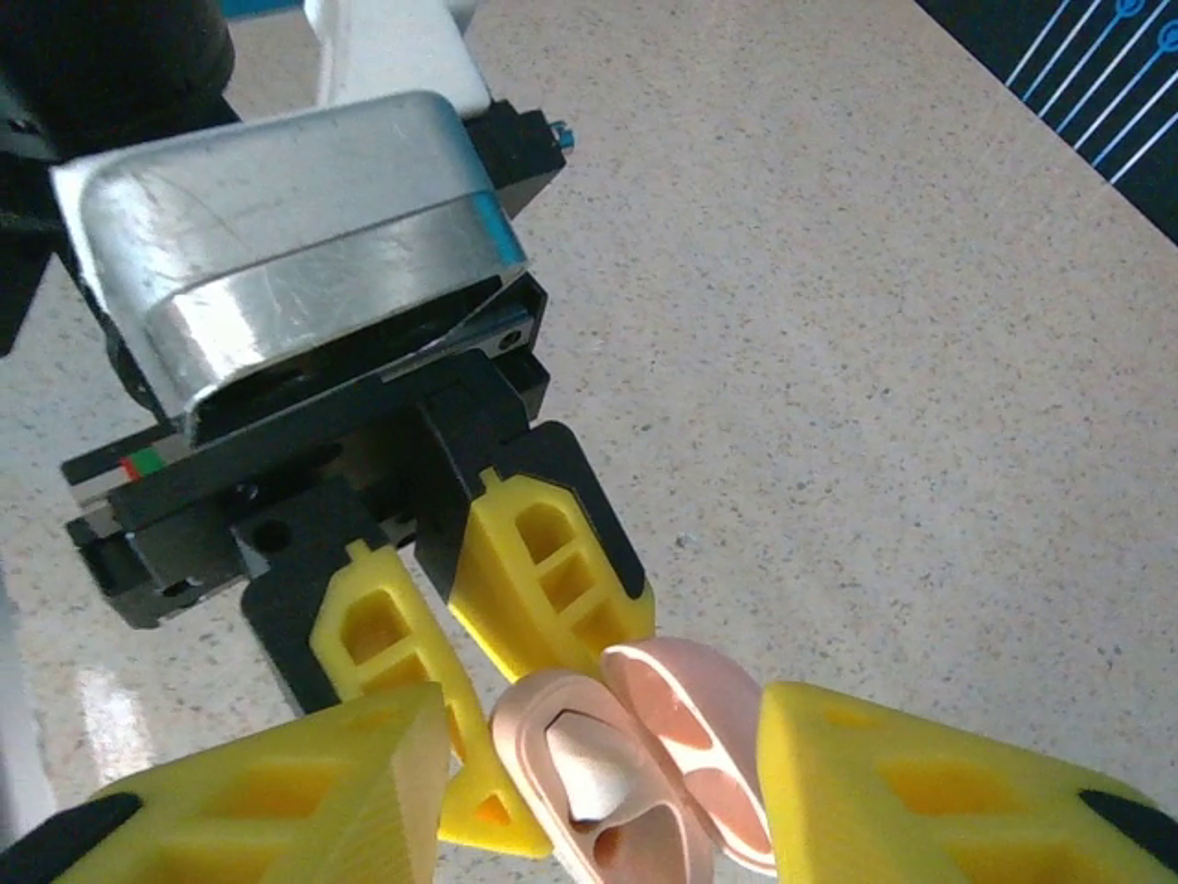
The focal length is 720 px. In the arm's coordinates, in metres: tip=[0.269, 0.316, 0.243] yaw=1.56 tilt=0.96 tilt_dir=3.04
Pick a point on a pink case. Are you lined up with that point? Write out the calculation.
Pink case: at (632, 768)
Going straight down, the gripper lands at: (581, 741)
Gap right in the picture ≈ 0.009 m
Gap up in the picture ≈ -0.004 m
Picture right, in the arm's axes = (cos(yaw), sin(yaw)) = (cos(1.56), sin(1.56)) = (0.011, 1.000)
Picture up, in the arm's axes = (-sin(yaw), cos(yaw)) = (-1.000, 0.011)
Move = gap right × picture right + gap up × picture up = 0.009 × (0.011, 1.000) + (-0.004) × (-1.000, 0.011) = (0.004, 0.009) m
Goal = tip + move = (0.269, 0.316) + (0.004, 0.009) = (0.273, 0.325) m
Length of the move = √(0.004² + 0.009²) = 0.010 m
Lined up (within 0.02 m)? 0.010 < 0.02, so yes
